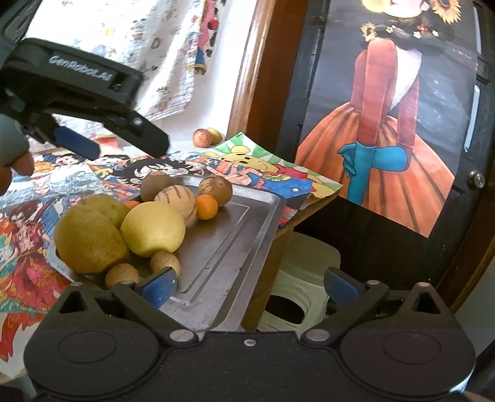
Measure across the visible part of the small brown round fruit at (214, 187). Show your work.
True size: about 4.8 cm
Edge pixels: (202, 180), (231, 198)
Apparent size = sqrt((231 - 202)^2 + (198 - 180)^2) = 34 px
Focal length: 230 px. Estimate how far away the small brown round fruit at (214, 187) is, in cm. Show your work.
Depth = focal length * true size / apparent size = 230 * 4.8 / 34 = 32.5 cm
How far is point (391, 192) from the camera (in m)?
0.691
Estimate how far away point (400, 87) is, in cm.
56.4
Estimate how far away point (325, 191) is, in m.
0.523
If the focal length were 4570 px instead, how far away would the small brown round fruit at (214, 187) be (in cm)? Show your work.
Depth = focal length * true size / apparent size = 4570 * 4.8 / 34 = 645.2 cm
